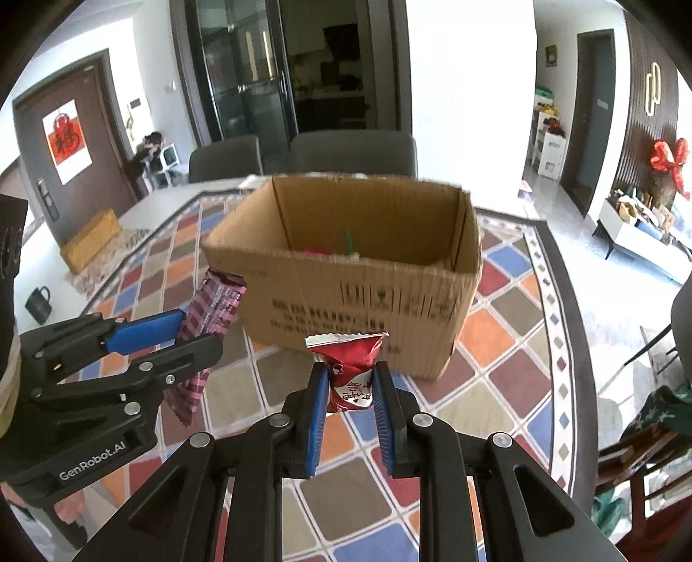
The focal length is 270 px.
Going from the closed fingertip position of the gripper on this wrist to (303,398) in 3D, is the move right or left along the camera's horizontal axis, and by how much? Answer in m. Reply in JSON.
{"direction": "left", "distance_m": 0.018}

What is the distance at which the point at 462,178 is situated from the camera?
1.21m

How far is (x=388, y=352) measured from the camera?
23.7 centimetres

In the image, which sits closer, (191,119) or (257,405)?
(257,405)

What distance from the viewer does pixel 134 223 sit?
0.68m

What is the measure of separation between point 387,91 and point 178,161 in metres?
1.71

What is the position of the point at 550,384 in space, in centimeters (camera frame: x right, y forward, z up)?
(23.3, 23.3, -10.1)

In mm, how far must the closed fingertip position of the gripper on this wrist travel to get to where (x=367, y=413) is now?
143

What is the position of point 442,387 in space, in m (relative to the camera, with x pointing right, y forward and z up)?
(0.097, 0.256, -0.094)

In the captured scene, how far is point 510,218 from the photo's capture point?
0.47 m

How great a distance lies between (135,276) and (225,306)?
0.53m

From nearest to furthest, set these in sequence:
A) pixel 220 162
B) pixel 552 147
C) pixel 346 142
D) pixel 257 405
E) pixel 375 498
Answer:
pixel 375 498 → pixel 257 405 → pixel 346 142 → pixel 220 162 → pixel 552 147

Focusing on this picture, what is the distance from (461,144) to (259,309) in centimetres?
129.6

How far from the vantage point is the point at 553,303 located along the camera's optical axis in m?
0.31

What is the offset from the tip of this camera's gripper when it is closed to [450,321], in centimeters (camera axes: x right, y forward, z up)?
(7.1, 5.3, 1.9)

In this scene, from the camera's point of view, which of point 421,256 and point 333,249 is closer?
point 421,256

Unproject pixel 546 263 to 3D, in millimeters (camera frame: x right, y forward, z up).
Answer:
(341, 368, 60)

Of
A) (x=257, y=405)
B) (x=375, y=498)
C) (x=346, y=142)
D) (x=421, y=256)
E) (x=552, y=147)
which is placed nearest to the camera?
(x=375, y=498)

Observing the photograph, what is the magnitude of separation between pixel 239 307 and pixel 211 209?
1.637 feet

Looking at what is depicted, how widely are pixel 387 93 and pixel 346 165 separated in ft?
2.98

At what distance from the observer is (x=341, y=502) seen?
18.7 cm

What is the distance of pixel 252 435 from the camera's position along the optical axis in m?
0.07

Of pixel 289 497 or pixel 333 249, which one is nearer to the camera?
pixel 289 497

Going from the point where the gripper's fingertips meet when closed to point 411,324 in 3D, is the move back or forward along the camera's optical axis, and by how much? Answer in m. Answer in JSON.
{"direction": "forward", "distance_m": 0.067}

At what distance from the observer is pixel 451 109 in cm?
96.0

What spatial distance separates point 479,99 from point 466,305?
1272mm

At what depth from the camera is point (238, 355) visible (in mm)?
305
